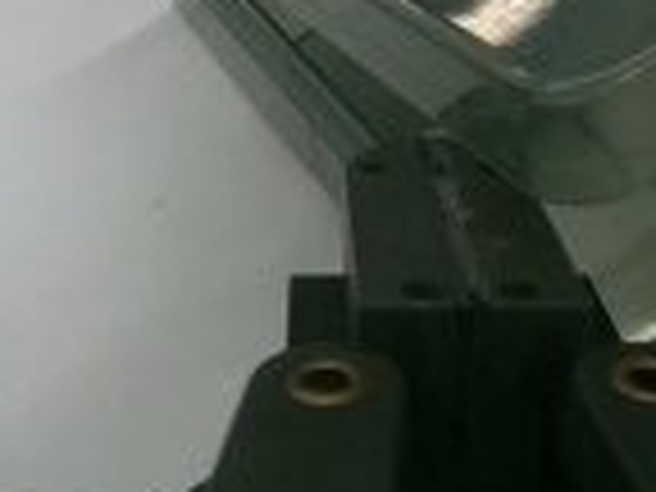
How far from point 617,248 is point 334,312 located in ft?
0.285

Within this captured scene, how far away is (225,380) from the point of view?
0.522 ft

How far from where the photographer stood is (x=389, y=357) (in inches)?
3.11

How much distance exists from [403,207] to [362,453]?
3.2 centimetres

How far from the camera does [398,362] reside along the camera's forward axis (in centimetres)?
7.9

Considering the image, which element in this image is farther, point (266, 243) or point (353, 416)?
point (266, 243)

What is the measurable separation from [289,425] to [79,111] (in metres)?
0.139

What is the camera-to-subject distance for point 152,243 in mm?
175

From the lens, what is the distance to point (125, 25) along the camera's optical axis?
205 millimetres

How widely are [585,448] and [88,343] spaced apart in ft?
0.370

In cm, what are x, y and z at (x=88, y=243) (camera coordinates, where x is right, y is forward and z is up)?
(-4.2, 17.6, 0.1)

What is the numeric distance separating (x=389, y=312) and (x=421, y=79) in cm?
3.2

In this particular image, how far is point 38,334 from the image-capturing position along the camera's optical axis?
0.168 metres

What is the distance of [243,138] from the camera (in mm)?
185

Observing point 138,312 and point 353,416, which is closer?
point 353,416

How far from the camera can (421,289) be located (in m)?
0.080

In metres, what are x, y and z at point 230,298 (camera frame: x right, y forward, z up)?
(-0.016, 0.167, -0.008)

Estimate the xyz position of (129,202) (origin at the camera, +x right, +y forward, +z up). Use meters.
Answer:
(-0.036, 0.180, 0.008)

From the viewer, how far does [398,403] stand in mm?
70
